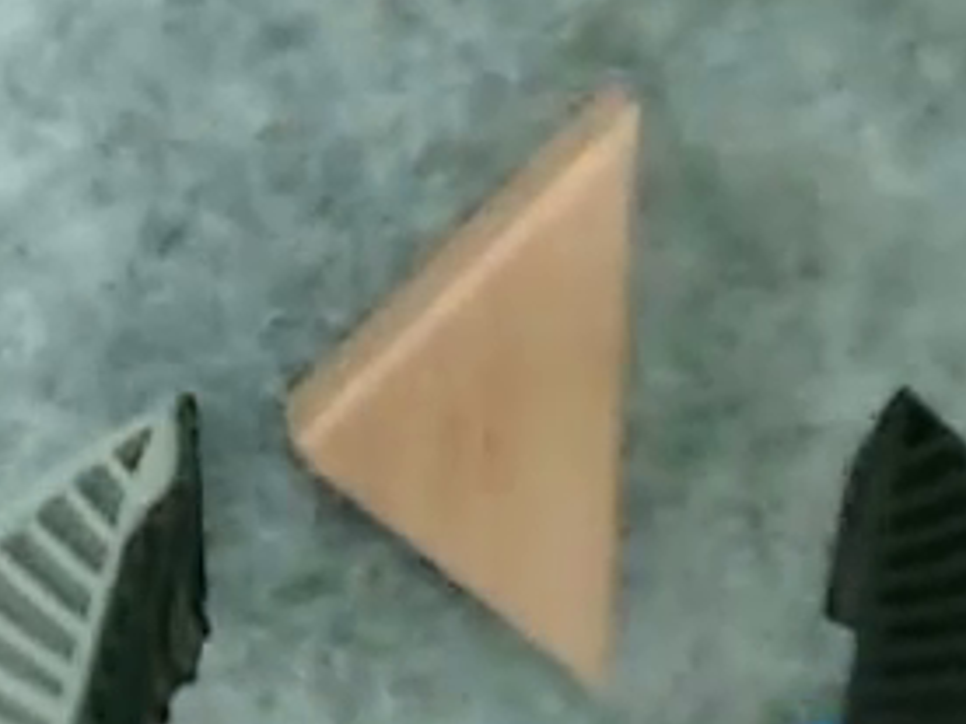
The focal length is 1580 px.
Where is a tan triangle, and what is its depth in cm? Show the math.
Location: (495, 393)
Edge pixels: (308, 371), (626, 389)
Size in the image = √((626 − 308)² + (389 − 371)²) = 319 px
Physical size ≈ 2.4 cm
Depth = focal length × physical size / size in the image = 1580 × 2.4 / 319 = 11.9 cm
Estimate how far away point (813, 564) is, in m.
0.131
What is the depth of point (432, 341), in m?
0.113
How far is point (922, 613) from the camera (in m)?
0.098
